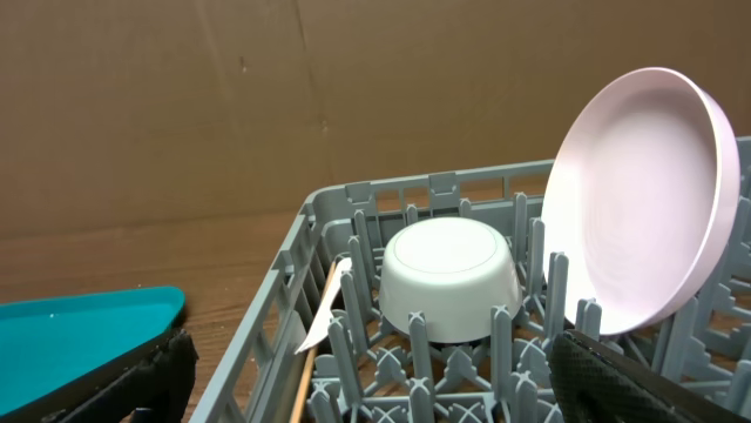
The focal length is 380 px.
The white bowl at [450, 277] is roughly 102 mm across.
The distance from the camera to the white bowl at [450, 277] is 266 mm.
